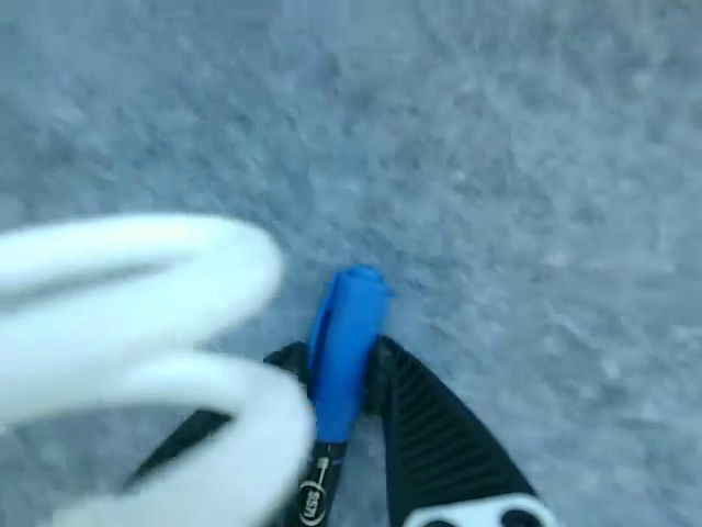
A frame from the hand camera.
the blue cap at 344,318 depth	0.11 m.
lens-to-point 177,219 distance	0.12 m.
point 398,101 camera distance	0.11 m.
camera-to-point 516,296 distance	0.12 m.
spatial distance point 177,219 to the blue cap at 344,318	0.05 m.
